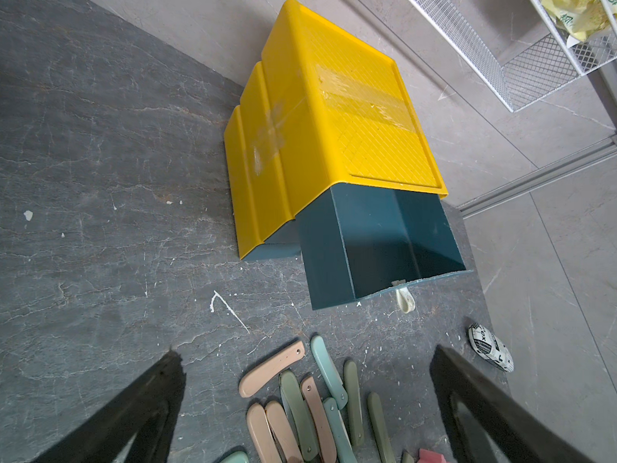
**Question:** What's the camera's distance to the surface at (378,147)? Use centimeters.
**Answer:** 25.7

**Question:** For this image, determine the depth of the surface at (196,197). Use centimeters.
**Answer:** 36.9

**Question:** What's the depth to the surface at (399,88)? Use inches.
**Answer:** 13.3

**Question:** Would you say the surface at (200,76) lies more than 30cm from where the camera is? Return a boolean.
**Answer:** true

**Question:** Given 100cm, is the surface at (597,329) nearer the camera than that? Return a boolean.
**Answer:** true

